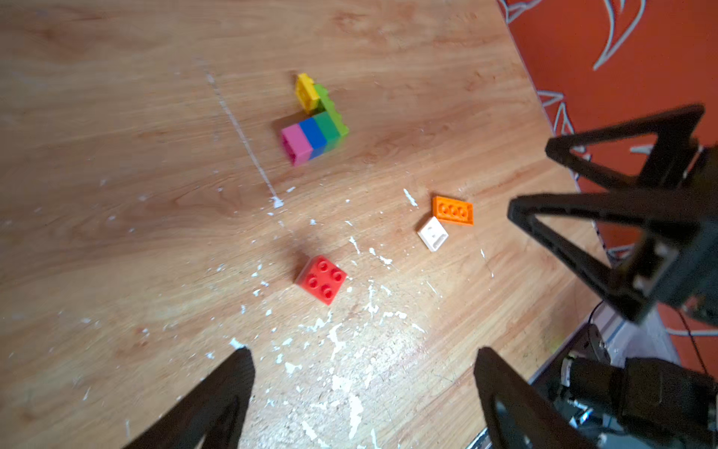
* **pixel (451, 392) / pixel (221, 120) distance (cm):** 40.6
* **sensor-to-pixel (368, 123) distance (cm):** 34.4
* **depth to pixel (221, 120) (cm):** 27.4
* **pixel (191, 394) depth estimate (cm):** 7.1
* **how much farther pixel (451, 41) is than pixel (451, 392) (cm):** 12.5
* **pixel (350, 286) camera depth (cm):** 29.3
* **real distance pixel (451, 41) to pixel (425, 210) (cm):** 30.0
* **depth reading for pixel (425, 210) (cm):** 35.3
